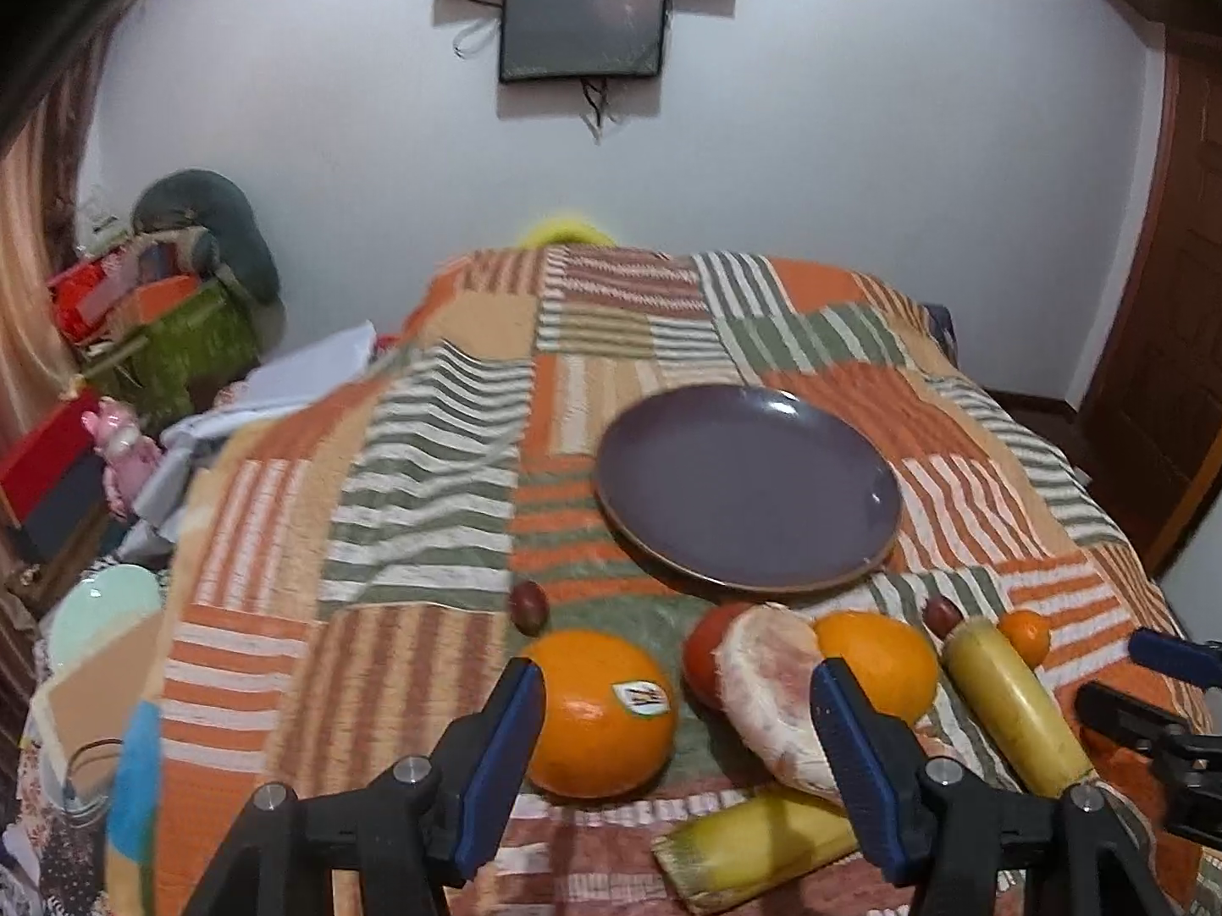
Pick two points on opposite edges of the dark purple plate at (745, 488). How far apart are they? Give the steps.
Physical size ≈ 18.9 cm
Opposite edges: (597, 454), (899, 521)
Apparent size = √((899 − 597)² + (521 − 454)²) = 309 px
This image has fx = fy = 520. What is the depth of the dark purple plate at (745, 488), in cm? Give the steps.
Depth = focal length × physical size / apparent size = 520 × 18.9 / 309 = 31.8 cm
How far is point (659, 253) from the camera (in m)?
0.657
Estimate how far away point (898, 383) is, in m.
0.500
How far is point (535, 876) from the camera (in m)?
0.152
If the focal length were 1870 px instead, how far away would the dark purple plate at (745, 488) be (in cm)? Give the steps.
Depth = focal length × physical size / apparent size = 1870 × 18.9 / 309 = 114.4 cm
